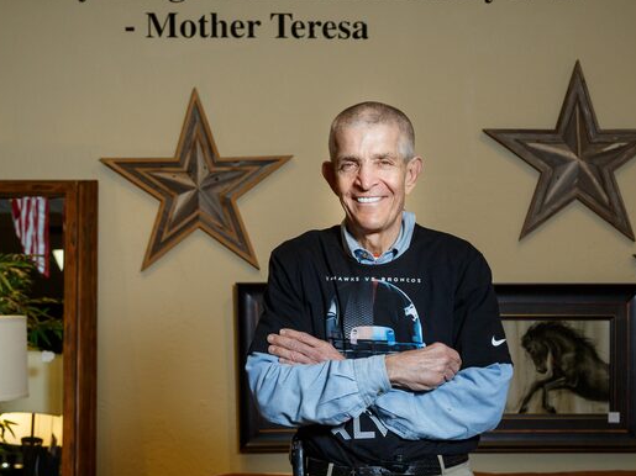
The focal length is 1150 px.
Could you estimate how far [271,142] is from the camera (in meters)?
4.63

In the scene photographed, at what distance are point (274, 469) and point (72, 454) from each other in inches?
31.1

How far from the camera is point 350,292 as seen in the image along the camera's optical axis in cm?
233

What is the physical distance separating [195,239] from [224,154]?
0.36 m

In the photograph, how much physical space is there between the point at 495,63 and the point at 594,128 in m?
0.48

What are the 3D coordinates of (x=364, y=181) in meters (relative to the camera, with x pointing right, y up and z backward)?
(0.09, 0.11, -2.31)

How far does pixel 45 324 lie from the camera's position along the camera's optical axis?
4550 millimetres

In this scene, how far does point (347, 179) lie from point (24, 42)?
8.96ft

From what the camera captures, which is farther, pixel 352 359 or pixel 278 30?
pixel 278 30

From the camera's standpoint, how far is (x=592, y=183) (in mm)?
4598

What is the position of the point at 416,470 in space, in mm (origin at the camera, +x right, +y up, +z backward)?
(194, -458, -2265)

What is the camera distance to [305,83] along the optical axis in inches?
183

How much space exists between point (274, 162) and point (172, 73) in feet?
1.80

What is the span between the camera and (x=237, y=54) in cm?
465

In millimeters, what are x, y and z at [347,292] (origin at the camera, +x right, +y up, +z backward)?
(60, -111, -2331)

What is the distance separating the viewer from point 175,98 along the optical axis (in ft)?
15.2

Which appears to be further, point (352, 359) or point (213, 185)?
point (213, 185)

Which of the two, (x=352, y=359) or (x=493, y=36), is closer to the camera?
(x=352, y=359)

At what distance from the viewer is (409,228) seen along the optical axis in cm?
241

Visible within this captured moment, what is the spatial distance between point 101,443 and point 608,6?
269 cm

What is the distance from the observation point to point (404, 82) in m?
4.65
